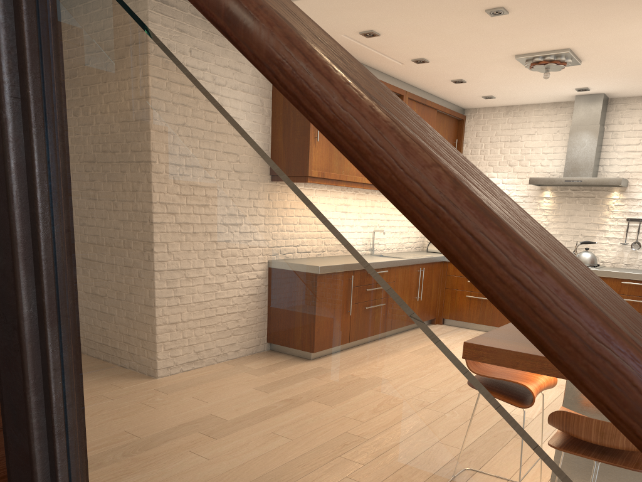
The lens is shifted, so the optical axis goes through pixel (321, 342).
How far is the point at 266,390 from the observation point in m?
0.52

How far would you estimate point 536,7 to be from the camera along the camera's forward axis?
3699 millimetres

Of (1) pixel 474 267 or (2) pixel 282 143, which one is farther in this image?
(2) pixel 282 143

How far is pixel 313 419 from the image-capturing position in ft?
1.60

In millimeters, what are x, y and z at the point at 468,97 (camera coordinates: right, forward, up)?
(1774, 6568, 2946)

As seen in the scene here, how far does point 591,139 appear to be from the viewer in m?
6.17

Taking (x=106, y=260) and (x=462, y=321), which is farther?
(x=462, y=321)

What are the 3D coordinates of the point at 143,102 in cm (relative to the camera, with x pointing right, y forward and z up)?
(-18, 56, 24)

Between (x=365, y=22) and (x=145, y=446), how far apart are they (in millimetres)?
4344

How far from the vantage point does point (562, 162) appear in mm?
6664

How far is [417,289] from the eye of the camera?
6.69m

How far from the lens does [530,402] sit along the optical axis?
8.39 feet

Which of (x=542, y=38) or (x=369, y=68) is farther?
(x=369, y=68)

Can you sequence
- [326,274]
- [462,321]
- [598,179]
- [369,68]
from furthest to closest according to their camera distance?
[462,321] > [598,179] > [369,68] > [326,274]

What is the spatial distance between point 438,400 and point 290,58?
27 centimetres

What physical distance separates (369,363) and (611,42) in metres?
5.11

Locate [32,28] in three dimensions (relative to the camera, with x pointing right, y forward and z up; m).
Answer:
(-0.34, 0.64, 0.37)

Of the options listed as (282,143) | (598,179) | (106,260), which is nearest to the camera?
(106,260)

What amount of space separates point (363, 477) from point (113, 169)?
16.9 inches

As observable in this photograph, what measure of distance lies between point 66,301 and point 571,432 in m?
1.78

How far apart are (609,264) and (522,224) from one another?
707 centimetres

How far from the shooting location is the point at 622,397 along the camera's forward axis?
0.29 m

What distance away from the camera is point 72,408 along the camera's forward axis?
75cm
